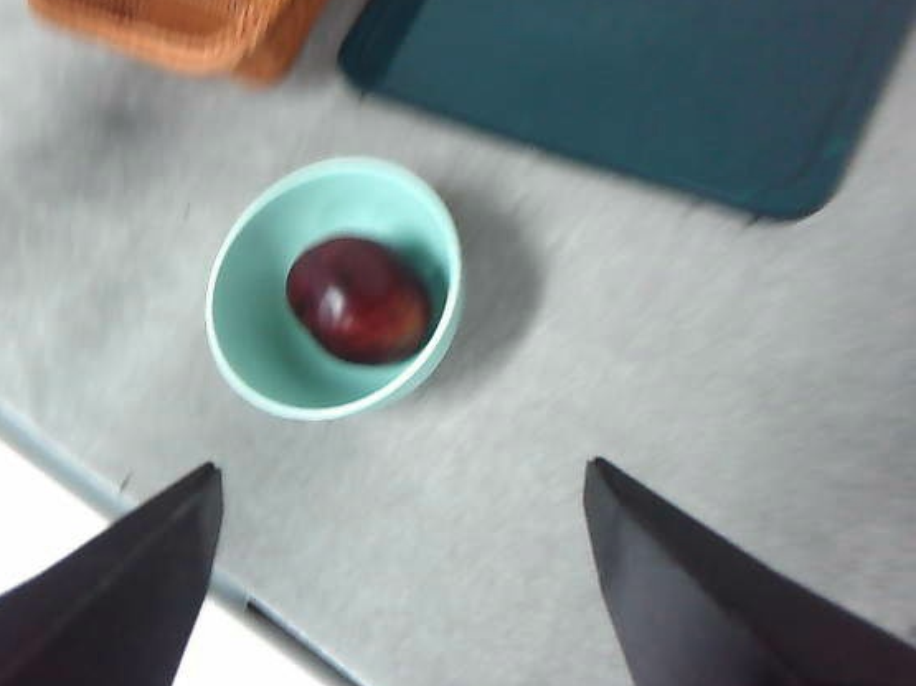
From the camera's perspective, does the plum at (352, 292) sit right or left of the hand?
Left
Which side of the jaws is the teal bowl at (360, 197) on in the picture, left or right?
Left
